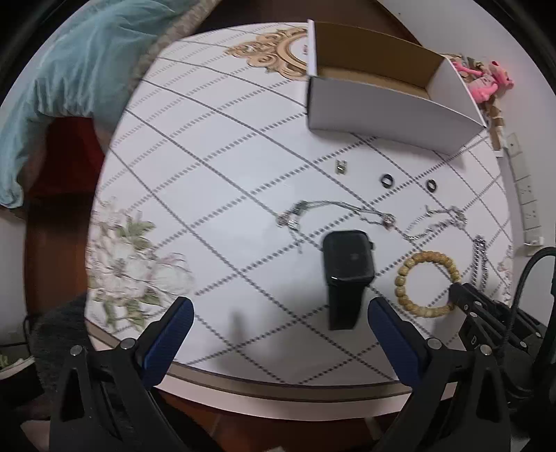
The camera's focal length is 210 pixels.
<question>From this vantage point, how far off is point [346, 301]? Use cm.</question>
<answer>13</answer>
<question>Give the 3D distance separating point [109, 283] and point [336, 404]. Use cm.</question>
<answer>27</answer>
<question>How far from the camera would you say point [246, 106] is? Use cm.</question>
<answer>20</answer>
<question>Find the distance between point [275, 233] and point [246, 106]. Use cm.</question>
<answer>14</answer>
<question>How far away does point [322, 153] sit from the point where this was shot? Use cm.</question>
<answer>18</answer>
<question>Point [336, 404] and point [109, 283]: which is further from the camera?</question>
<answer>point [109, 283]</answer>
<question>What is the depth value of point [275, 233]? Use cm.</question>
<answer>18</answer>
